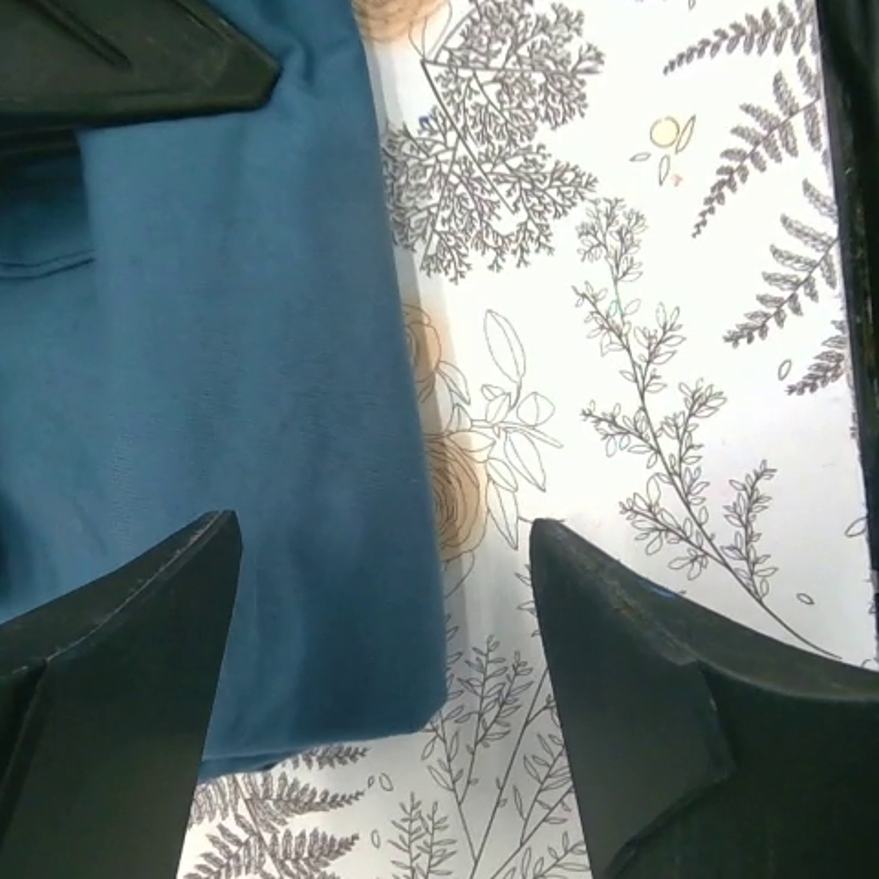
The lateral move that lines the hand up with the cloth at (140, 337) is 6.2 centimetres to the left.
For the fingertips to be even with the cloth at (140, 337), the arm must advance 5.6 centimetres.
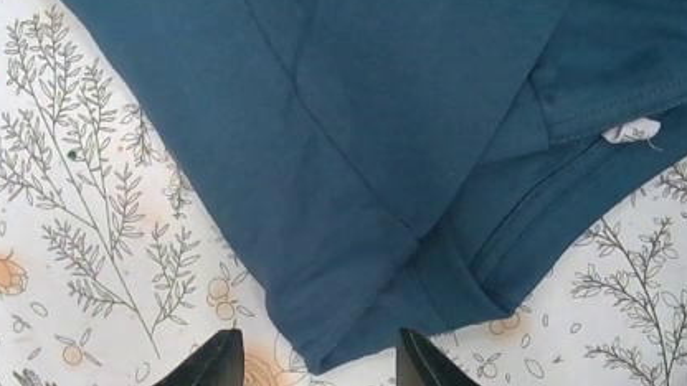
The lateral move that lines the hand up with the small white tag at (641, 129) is 12.1 centimetres to the right.
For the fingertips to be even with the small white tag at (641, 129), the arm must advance 11.4 centimetres.
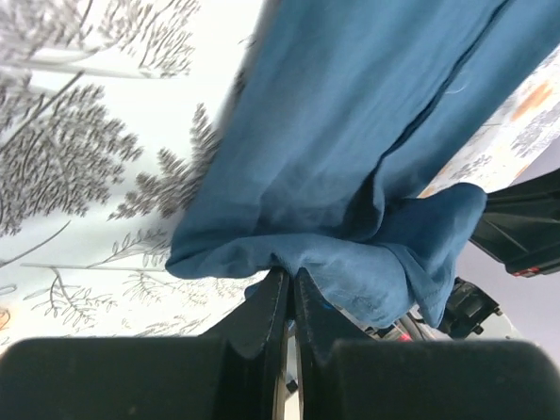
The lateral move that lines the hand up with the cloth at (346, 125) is 2.6 centimetres to the right.
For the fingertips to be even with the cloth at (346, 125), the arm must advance 7.0 centimetres.
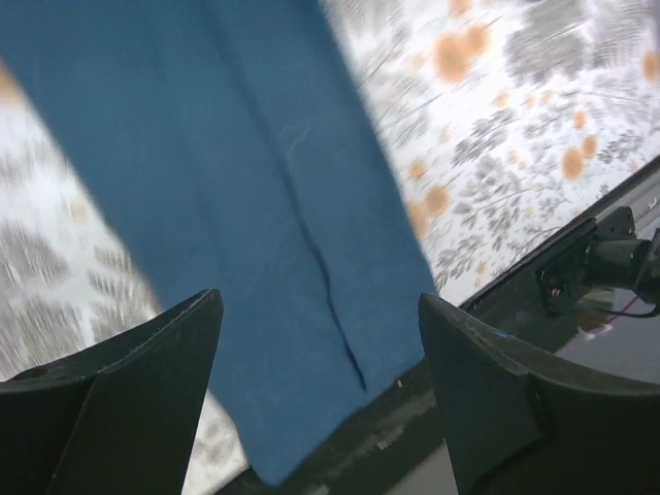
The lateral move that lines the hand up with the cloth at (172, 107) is 10.5 centimetres to the left.
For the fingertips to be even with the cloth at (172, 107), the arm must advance 17.8 centimetres.
